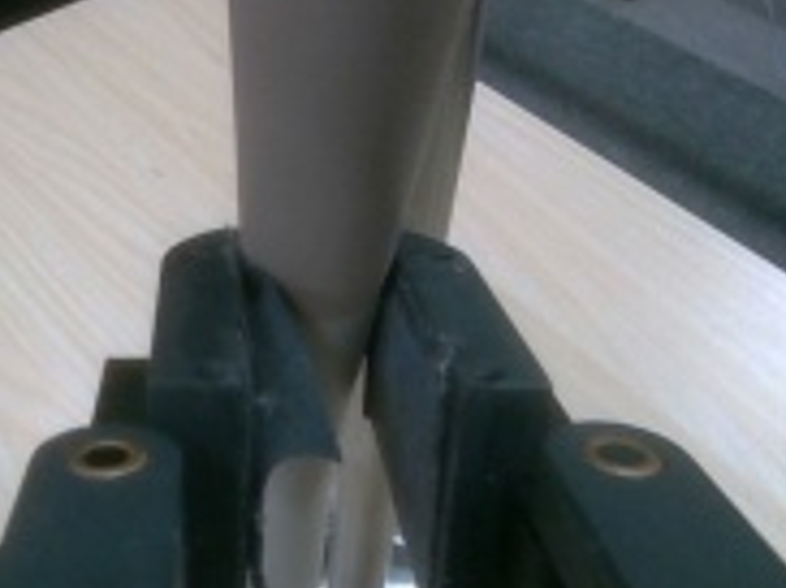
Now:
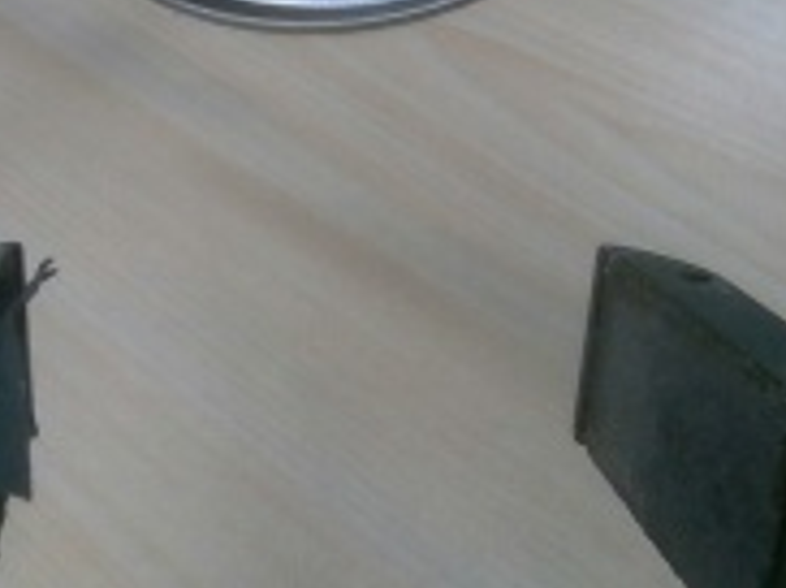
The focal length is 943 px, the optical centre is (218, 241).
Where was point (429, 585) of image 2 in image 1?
out of view
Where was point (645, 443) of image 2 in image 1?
on the gripper
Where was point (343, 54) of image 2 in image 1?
out of view
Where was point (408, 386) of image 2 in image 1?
out of view
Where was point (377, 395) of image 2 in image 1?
out of view
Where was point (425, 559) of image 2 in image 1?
out of view
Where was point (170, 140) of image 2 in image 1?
out of view
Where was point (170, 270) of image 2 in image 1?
out of view
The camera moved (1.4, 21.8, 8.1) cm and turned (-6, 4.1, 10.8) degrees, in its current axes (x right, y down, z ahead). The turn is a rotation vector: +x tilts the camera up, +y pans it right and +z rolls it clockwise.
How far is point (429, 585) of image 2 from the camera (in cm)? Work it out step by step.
Same point in image 1: out of view, so can't triangulate
Depth ≈ 15.8 cm
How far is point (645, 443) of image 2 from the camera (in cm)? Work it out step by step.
Same point in image 1: it moves with the camera, so can't triangulate
Depth ≈ 8.9 cm
